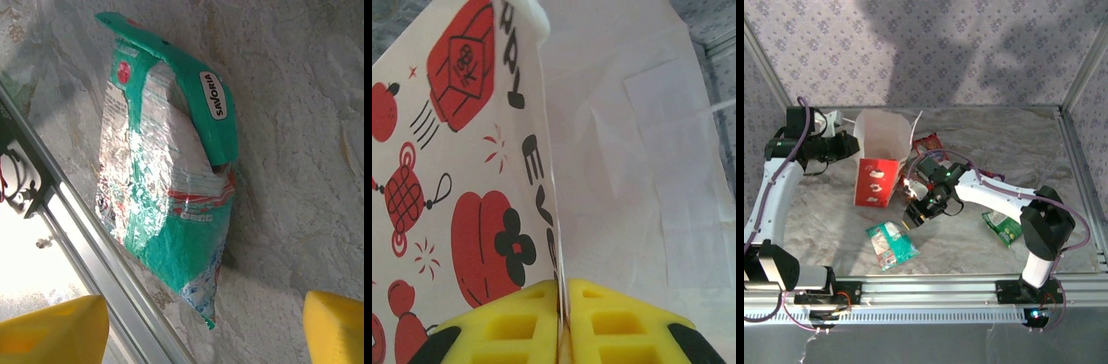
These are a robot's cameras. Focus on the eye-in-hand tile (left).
What about the teal packet @ <170, 190>, within 110 mm of the jaw tips? Reply YES or NO.
Answer: YES.
Along the gripper's pointing direction, would the rail @ <99, 261> lie beyond a 61 mm advance? Reply YES or NO.
Answer: YES.
Is the rail @ <99, 261> positioned to the left or right of the gripper in this frame?
Answer: Left.
